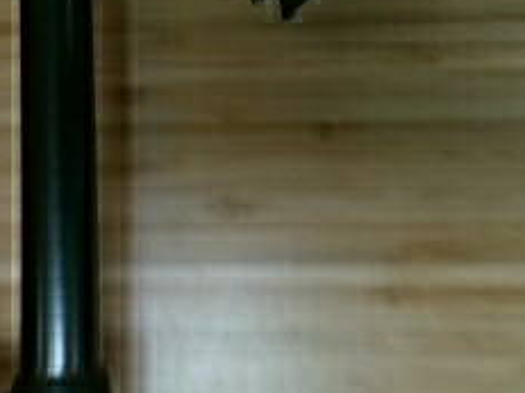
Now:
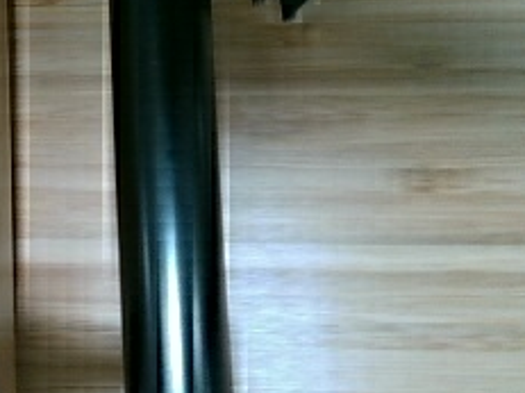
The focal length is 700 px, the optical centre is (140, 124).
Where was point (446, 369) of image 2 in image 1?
[247, 356]
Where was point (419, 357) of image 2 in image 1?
[226, 347]
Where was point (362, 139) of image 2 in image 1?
[185, 177]
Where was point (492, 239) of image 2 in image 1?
[281, 253]
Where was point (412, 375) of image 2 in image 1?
[221, 362]
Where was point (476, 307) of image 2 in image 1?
[269, 307]
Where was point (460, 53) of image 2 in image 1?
[258, 111]
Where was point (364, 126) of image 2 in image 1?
[187, 167]
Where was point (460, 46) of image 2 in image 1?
[258, 106]
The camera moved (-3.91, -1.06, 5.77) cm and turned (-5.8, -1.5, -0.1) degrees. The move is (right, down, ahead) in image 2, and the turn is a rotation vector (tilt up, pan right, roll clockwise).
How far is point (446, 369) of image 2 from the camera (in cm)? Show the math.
In image 1: (247, 356)
Lens distortion: small
Without the rotation = (247, 356) rotated by (5.8, 1.5, 0.1) degrees = (262, 281)
Parallax in x = 262 − 446 = -184 px
Pixels from centre = 262 − 140 = 122 px
Depth = (focal length × move right − pixels from centre × move ahead) ÷ parallax = (700 × (-3.91) − 122 × 5.77) ÷ (-184) = (-2737 − 703.94) ÷ (-184) = -3440.94 ÷ (-184) = 18.7 cm
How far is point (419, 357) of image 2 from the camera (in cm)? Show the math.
In image 1: (226, 347)
Lens distortion: small
Without the rotation = (226, 347) rotated by (5.8, 1.5, 0.1) degrees = (242, 272)
Parallax in x = 242 − 419 = -177 px
Pixels from centre = 242 − 140 = 102 px
Depth = (focal length × move right − pixels from centre × move ahead) ÷ parallax = (700 × (-3.91) − 102 × 5.77) ÷ (-177) = (-2737 − 588.54) ÷ (-177) = -3325.54 ÷ (-177) = 18.8 cm
